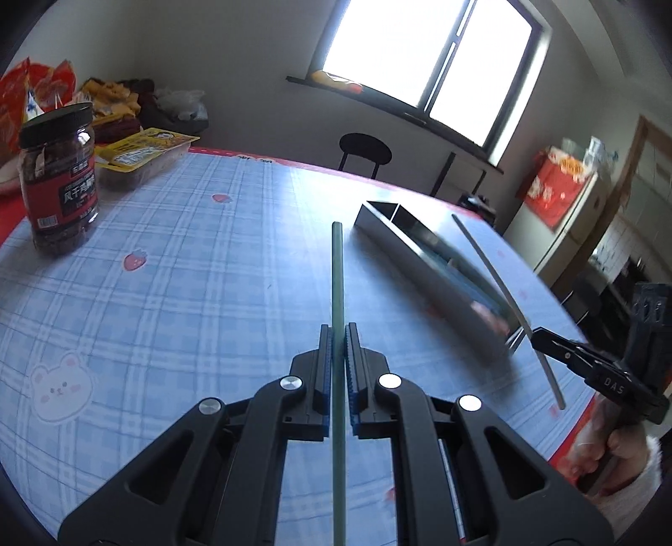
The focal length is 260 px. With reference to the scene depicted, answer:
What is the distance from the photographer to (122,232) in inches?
8.19

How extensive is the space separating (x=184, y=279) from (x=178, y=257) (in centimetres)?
3.1

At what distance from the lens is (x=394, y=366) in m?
0.21

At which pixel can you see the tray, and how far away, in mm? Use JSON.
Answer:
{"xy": [424, 273], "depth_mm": 293}

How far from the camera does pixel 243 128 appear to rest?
40.07 inches

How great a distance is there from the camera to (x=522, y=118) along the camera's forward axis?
4.117ft

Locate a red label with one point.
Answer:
[61,179]

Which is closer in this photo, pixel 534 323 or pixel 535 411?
pixel 535 411

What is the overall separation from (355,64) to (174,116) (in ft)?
3.04

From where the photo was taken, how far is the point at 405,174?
1.41 metres

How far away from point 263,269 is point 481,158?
1760mm

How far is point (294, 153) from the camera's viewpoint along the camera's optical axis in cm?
117.0

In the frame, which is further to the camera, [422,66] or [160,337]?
[422,66]

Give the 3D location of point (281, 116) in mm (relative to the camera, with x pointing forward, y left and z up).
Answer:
(1035, 253, 709)

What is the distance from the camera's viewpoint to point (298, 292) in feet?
0.78

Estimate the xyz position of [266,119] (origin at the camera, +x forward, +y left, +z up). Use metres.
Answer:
(1.022, 0.319, 0.693)

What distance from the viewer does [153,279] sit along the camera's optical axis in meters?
0.19

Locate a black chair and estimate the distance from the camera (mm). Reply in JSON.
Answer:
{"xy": [364, 151], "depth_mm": 1084}

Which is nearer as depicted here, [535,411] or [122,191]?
[535,411]

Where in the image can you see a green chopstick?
[337, 273]

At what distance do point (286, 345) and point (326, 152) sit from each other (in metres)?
1.20
